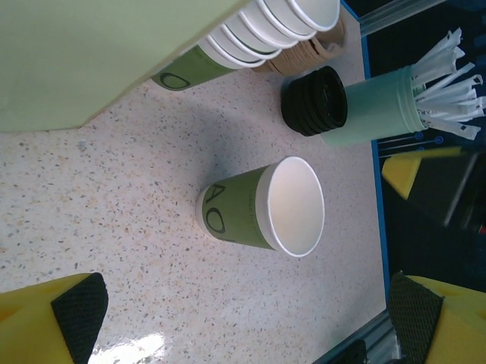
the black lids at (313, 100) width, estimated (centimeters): 11
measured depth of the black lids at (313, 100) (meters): 0.41
